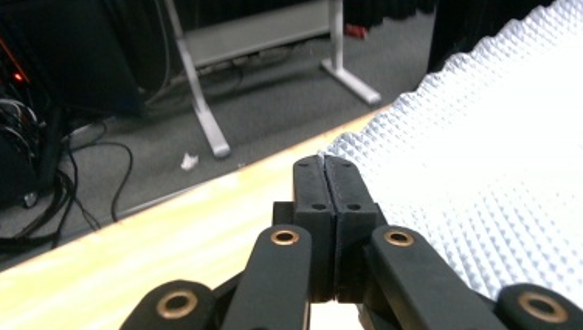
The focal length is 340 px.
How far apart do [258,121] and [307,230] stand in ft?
4.911

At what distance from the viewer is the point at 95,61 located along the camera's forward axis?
1.301 m

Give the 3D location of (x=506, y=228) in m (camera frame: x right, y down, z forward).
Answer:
(0.077, 0.023, 0.121)

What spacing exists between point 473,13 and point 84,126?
5.838 ft

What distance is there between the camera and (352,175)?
0.323ft

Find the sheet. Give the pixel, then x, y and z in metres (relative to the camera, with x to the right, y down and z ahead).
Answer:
(504, 157), at (0.093, -0.003, 0.148)

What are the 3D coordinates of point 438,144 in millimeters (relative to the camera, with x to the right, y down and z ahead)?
(67, -9, 156)

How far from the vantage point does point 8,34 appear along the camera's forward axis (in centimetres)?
138.7

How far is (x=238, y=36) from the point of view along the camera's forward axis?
148.7 centimetres

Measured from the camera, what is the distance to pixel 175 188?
50.85 inches

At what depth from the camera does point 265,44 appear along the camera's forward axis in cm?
156.9

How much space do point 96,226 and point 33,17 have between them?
2.860ft

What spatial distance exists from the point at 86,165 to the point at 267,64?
1074 millimetres

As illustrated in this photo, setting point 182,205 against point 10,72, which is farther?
point 10,72

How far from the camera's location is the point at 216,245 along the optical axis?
12.77 inches

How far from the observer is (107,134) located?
1.591 meters

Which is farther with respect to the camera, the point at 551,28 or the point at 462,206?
the point at 551,28

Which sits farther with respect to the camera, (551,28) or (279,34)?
(279,34)
